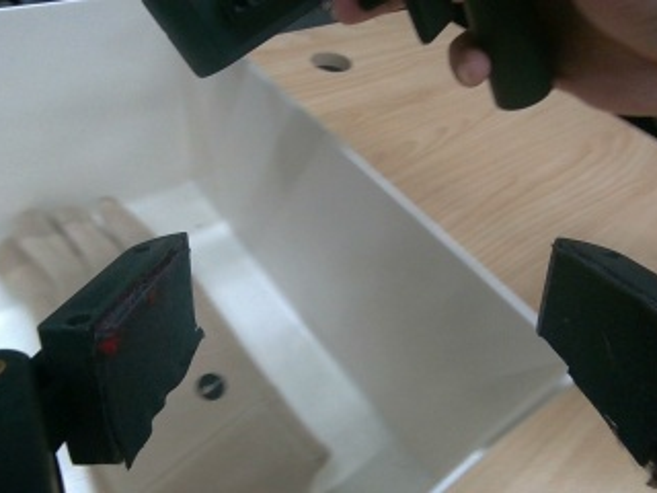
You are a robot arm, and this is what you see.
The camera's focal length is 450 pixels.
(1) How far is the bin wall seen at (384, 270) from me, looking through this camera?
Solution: 19.9cm.
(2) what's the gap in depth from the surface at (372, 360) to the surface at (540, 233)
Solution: 14.9cm.
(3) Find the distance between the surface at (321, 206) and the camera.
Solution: 22.4cm.
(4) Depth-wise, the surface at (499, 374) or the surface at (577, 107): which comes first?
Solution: The surface at (499, 374).
